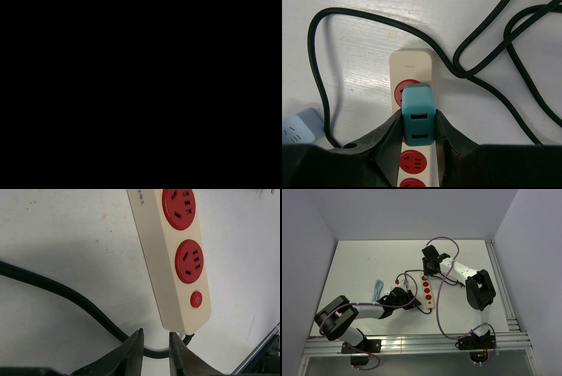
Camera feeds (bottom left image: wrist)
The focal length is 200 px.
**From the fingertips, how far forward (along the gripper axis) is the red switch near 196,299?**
Around 43 millimetres to go.

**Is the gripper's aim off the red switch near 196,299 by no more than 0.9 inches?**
Nope.

